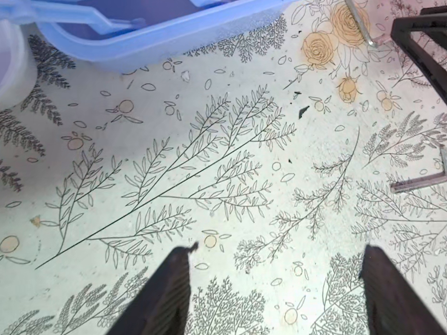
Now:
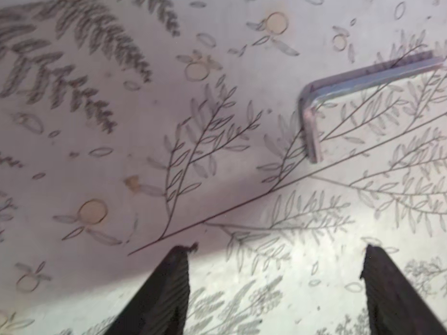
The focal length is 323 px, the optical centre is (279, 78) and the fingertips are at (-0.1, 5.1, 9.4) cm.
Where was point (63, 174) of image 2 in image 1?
out of view
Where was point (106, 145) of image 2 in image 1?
[17, 199]
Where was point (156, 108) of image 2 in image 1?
[49, 171]
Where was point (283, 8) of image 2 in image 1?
[129, 97]
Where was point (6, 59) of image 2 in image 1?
out of view
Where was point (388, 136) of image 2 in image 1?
[211, 161]
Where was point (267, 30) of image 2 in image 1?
[120, 111]
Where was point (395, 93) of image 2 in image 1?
[212, 133]
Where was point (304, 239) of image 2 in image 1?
[160, 239]
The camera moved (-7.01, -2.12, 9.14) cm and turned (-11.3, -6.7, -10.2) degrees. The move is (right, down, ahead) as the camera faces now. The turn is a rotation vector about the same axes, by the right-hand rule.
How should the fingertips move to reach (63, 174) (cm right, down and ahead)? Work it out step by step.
In image 1: out of view, so can't triangulate
Depth ≈ 10.7 cm
Right of the camera ≈ -7.1 cm
Down from the camera ≈ 2.9 cm
Offset = (right, down, depth) - fingertips = (-7.1, 2.9, 10.7) - (-0.1, 5.1, 9.4) = (-7.0, -2.2, 1.3) cm
Would closing now pinch that exact spot? no
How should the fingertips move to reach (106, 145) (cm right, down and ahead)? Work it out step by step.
In image 1: (17, 199)
Lens distortion: small, but non-square pixels can throw off triangulation
Depth ≈ 11.0 cm
Right of the camera ≈ -5.9 cm
Down from the camera ≈ 2.1 cm
Offset = (right, down, depth) - fingertips = (-5.9, 2.1, 11.0) - (-0.1, 5.1, 9.4) = (-5.8, -3.0, 1.6) cm
Would closing now pinch that exact spot? no
